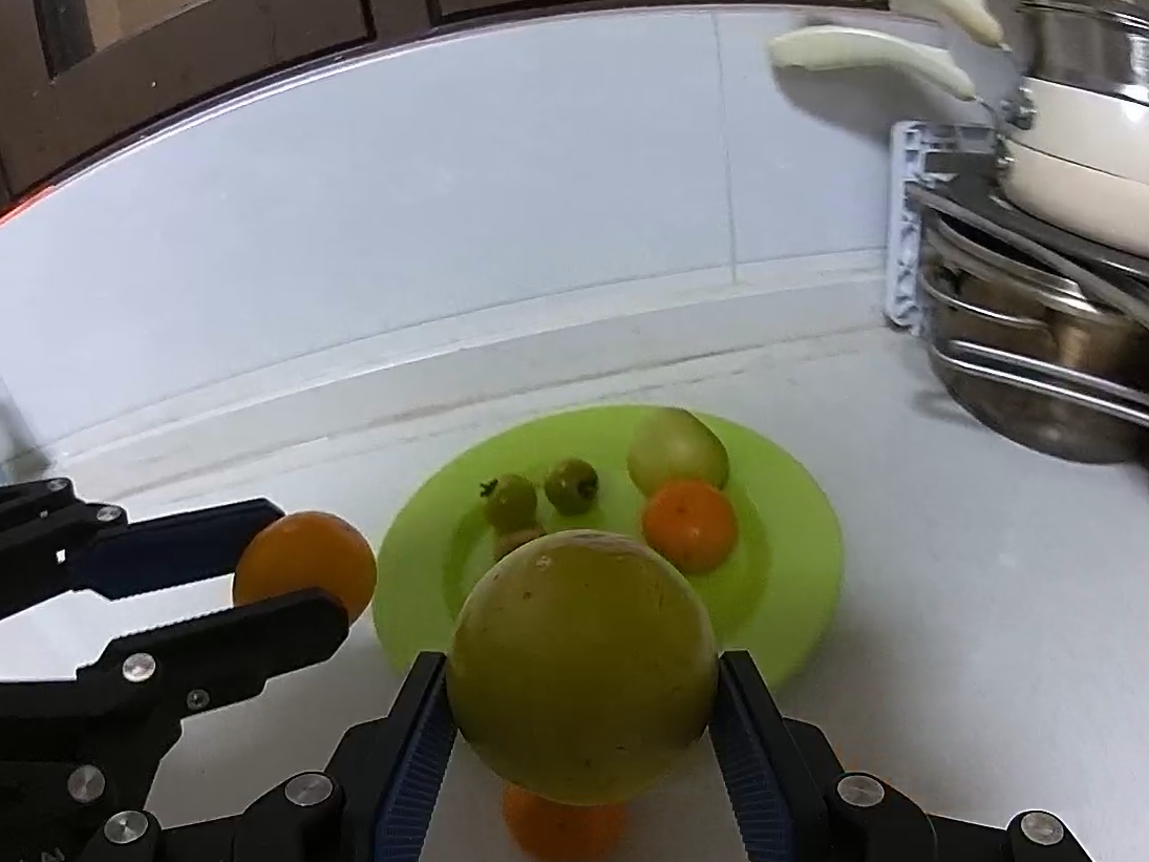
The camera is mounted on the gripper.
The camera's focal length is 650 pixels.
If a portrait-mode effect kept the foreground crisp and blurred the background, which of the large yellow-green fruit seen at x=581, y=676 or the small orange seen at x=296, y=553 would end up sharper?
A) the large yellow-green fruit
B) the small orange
A)
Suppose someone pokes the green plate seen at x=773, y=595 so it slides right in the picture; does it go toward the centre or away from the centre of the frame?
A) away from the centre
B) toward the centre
A)
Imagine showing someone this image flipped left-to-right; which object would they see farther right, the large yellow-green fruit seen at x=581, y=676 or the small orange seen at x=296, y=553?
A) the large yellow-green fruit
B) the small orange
B)
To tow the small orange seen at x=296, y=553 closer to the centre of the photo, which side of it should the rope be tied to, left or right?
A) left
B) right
B)
